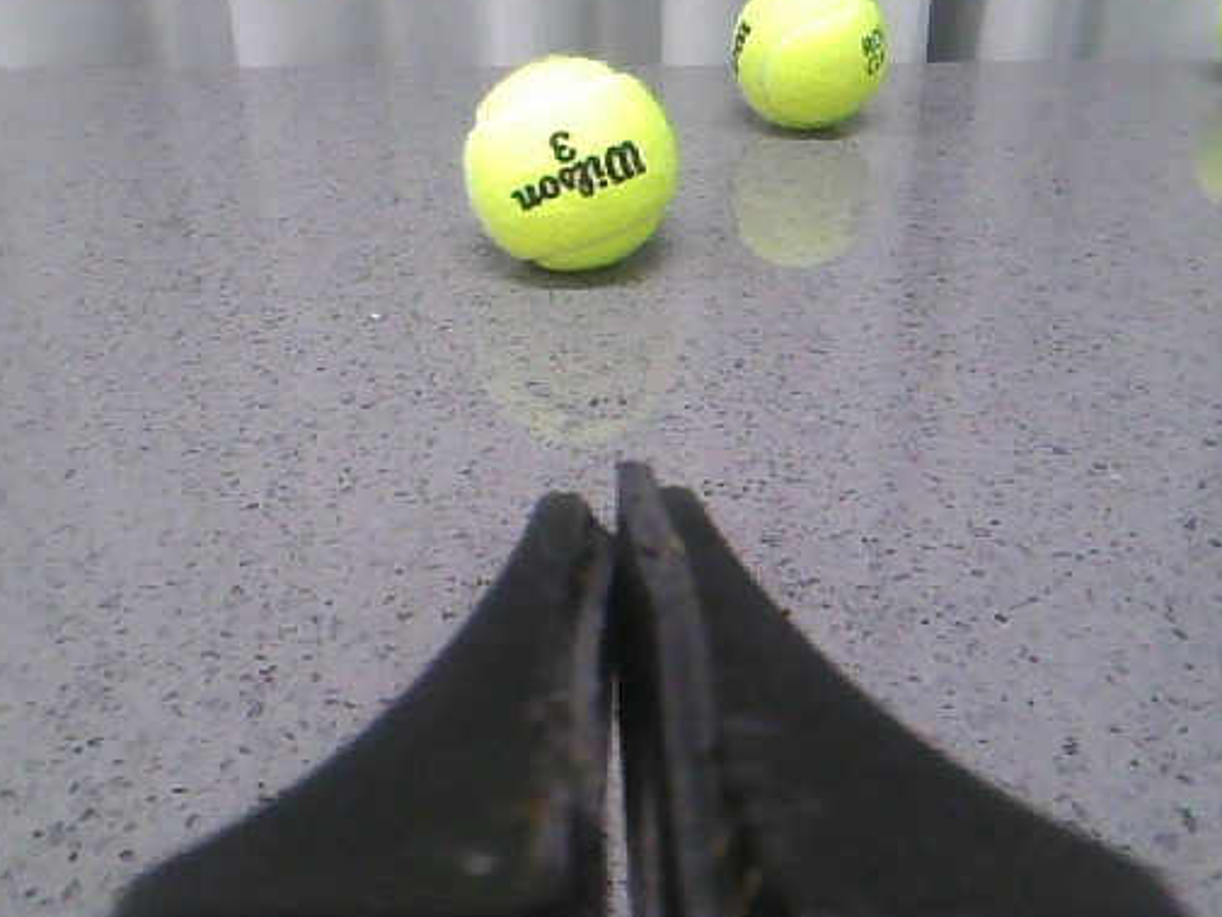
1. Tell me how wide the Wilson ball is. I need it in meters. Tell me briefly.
0.068 meters, roughly.
